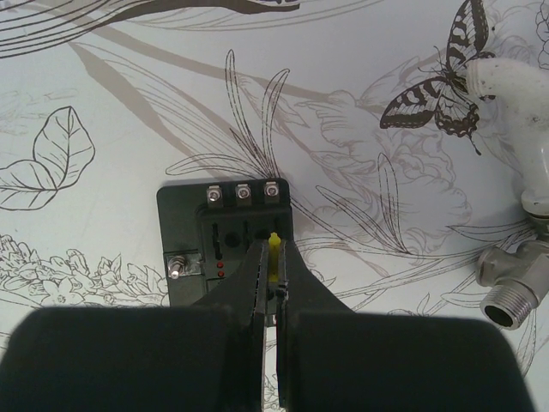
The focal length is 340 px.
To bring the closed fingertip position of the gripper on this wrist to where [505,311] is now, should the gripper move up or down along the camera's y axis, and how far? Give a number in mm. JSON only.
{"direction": "down", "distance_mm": 35}

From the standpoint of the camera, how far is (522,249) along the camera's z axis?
194 millimetres

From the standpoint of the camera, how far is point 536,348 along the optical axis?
0.229 metres

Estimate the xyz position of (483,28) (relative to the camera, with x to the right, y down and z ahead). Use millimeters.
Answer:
(118, -102, 190)

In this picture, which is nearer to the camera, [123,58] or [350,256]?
[123,58]

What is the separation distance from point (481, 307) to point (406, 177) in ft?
0.274

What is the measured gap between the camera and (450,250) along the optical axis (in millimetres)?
209

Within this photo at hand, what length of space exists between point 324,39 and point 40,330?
0.186 meters

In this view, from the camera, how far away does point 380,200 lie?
0.198 metres

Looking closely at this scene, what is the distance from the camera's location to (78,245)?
0.590 ft

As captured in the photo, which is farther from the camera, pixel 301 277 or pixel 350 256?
pixel 350 256

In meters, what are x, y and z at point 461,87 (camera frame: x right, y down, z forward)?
(0.107, -0.070, 0.194)

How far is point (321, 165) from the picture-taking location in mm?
190

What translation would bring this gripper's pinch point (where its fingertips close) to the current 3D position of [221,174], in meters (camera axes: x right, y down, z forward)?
(-0.025, -0.036, 0.035)

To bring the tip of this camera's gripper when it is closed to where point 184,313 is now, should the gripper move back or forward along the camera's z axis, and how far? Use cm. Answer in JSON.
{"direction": "back", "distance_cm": 11.5}

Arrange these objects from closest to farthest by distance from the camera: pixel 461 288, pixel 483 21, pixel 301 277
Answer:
1. pixel 301 277
2. pixel 483 21
3. pixel 461 288

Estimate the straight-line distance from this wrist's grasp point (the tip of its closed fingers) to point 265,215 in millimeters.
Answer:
26

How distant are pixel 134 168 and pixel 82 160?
26 mm

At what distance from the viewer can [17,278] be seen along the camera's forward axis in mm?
178

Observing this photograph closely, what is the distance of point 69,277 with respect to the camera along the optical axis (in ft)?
0.596

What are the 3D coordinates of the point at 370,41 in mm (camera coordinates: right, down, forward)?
(51, -91, 183)

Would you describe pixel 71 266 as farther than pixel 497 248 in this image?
No

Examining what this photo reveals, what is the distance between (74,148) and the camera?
172mm

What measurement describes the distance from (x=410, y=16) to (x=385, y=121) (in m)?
0.058

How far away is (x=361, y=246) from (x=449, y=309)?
0.248 feet

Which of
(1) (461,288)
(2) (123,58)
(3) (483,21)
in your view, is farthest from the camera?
(1) (461,288)

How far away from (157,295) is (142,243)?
3.1cm
